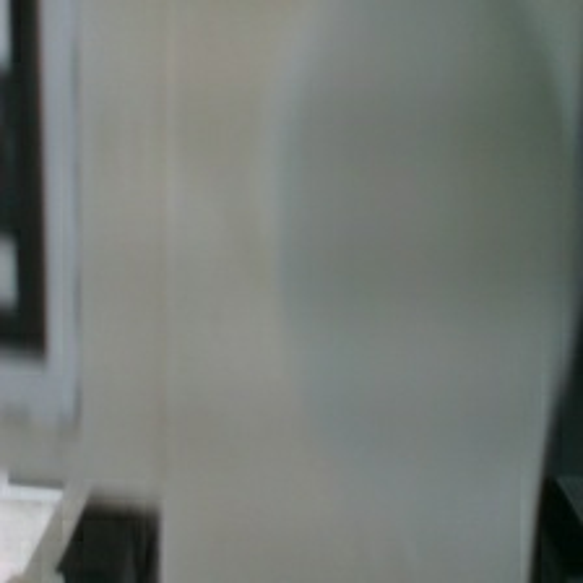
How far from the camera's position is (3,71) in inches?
3.42
